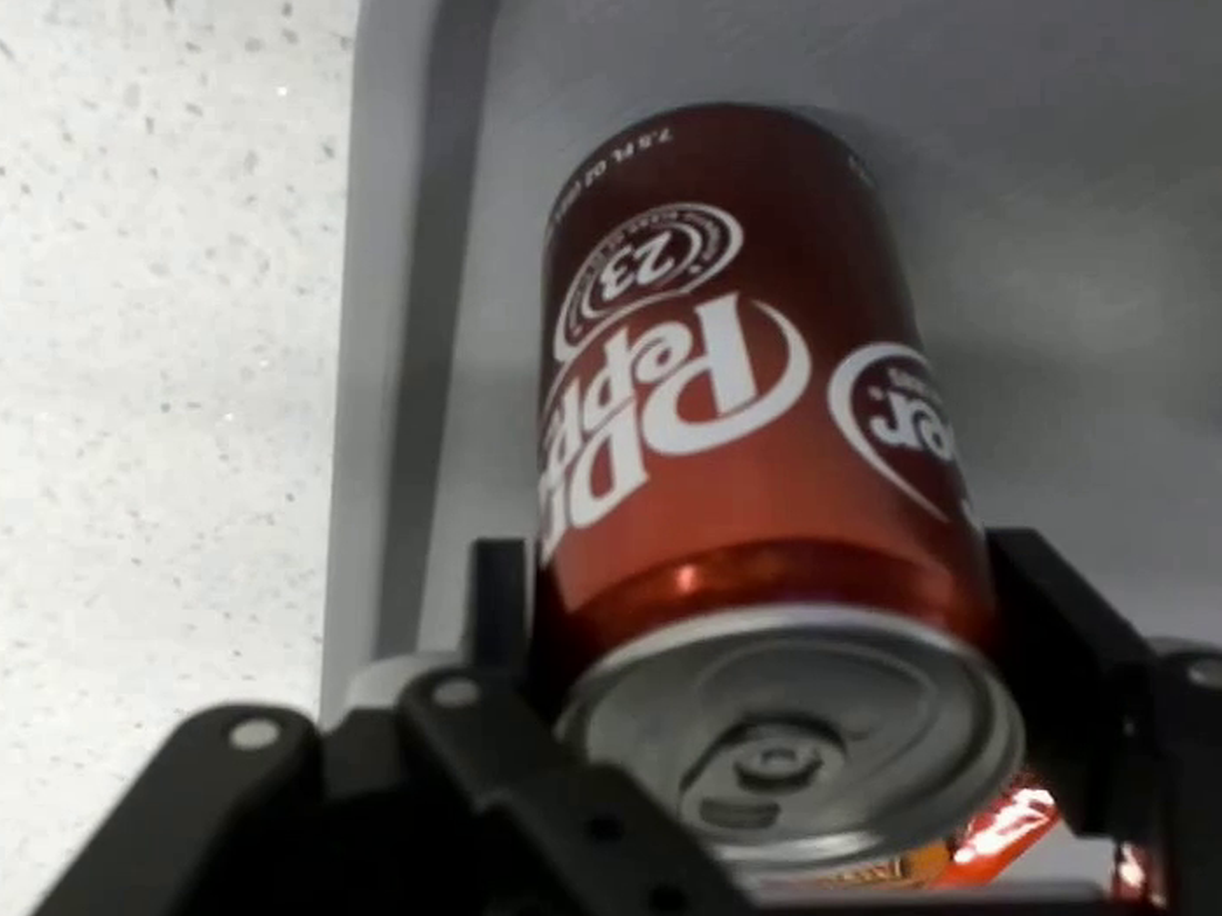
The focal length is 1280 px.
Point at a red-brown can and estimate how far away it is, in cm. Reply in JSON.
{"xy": [768, 612], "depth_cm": 13.1}
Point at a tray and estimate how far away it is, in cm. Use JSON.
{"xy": [1110, 41], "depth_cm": 20.3}
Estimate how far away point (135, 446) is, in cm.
26.9
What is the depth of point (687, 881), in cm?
8.7
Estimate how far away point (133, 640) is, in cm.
30.7
